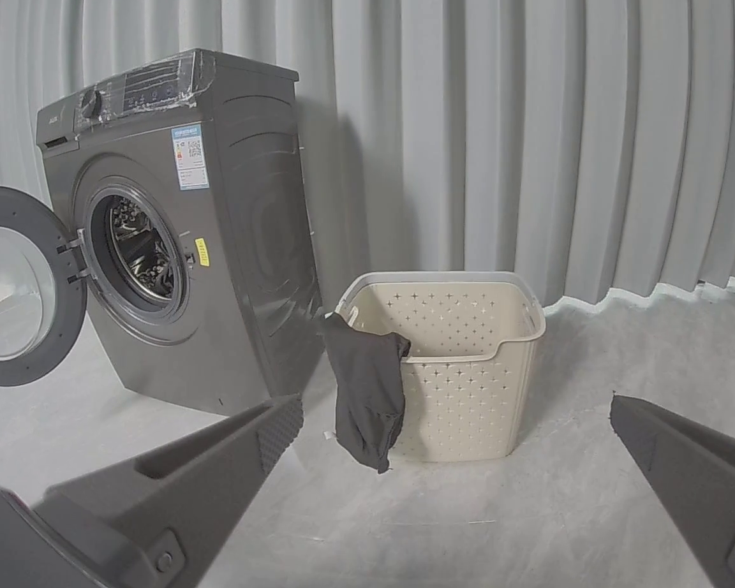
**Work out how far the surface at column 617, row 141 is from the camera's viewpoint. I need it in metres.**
The surface at column 617, row 141 appears at a camera distance of 0.775 m.

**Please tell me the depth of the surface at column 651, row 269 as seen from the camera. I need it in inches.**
The surface at column 651, row 269 is at a depth of 37.8 in.

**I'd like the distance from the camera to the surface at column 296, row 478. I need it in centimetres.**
Measured from the camera, the surface at column 296, row 478 is 72.7 cm away.

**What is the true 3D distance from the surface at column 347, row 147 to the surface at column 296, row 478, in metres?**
The estimated distance from the surface at column 296, row 478 to the surface at column 347, row 147 is 0.932 m.

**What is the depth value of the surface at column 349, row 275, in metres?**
In camera coordinates, the surface at column 349, row 275 has a depth of 1.252 m.

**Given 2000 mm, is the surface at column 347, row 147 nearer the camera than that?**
yes

